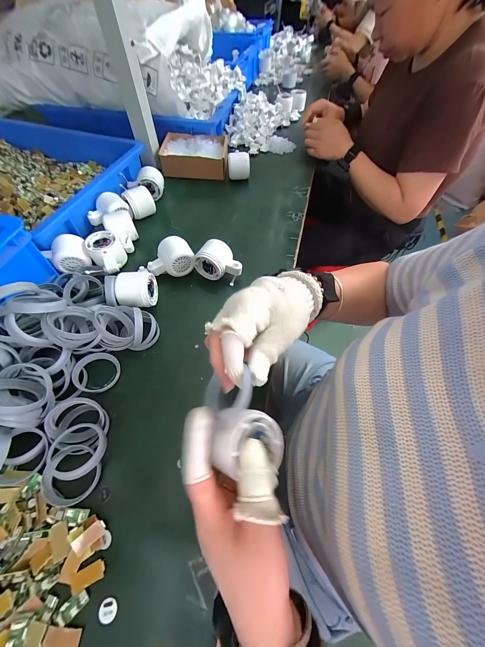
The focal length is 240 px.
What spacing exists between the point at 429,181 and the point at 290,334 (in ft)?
2.243

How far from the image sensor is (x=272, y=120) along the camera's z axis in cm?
86.7

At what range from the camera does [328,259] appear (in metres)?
0.851

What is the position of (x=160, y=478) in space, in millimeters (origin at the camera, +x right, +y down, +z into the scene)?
(-104, 195, 299)

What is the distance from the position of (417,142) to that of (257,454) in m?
0.800

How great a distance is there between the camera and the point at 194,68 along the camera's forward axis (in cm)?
76.4

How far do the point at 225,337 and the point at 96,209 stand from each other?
49.4 centimetres

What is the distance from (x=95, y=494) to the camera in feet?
0.885

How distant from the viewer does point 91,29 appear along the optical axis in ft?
1.967

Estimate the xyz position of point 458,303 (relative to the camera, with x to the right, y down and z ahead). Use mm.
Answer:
(172, -16, 189)

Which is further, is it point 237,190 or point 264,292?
point 237,190

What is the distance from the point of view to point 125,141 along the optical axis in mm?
601

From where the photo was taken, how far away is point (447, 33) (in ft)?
1.827

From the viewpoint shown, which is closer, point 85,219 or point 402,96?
point 85,219

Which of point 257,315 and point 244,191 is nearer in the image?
point 257,315

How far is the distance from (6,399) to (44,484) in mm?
114

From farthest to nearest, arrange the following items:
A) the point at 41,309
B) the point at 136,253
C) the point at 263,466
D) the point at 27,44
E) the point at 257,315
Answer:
the point at 27,44, the point at 136,253, the point at 41,309, the point at 257,315, the point at 263,466

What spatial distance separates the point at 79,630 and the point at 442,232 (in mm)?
2846

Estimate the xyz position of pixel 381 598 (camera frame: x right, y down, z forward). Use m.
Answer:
(0.088, 0.174, 0.150)

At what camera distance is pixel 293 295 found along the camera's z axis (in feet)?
0.789

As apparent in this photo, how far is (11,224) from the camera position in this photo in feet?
1.143

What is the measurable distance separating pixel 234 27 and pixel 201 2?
855 mm

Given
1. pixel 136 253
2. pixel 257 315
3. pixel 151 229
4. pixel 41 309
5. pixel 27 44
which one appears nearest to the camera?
pixel 257 315
